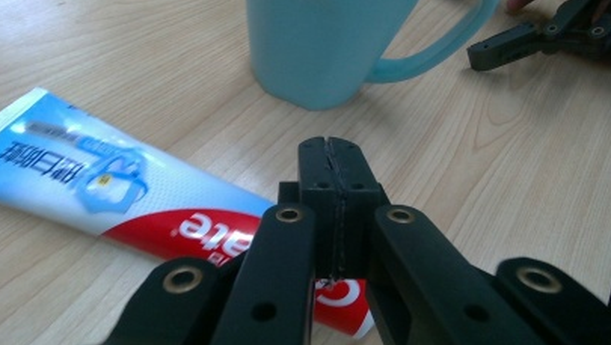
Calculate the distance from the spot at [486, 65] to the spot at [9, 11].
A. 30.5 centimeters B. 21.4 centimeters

A

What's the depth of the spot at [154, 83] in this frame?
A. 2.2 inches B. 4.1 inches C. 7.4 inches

C

